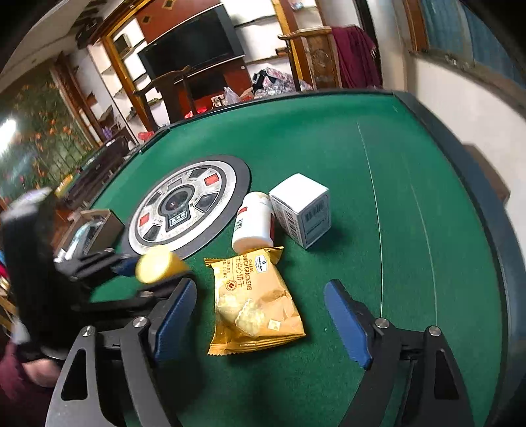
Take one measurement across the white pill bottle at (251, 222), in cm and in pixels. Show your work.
Actual size ≈ 3.0 cm
Opposite edges: (235, 223), (271, 222)
Size in the image = √((271 - 235)² + (223 - 222)²) = 36 px
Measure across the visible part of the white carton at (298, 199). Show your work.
Actual size ≈ 5.8 cm
Opposite edges: (283, 180), (325, 233)
Size in the image = √((325 - 283)² + (233 - 180)²) = 68 px
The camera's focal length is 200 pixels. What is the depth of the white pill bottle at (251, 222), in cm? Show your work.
Distance = focal length × actual size / size in the image = 200 × 3.0 / 36 = 16.7 cm
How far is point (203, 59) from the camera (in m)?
1.543
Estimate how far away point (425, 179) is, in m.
0.175
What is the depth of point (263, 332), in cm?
11.0
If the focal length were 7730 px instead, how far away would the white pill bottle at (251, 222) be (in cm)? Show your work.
Distance = focal length × actual size / size in the image = 7730 × 3.0 / 36 = 644.2 cm
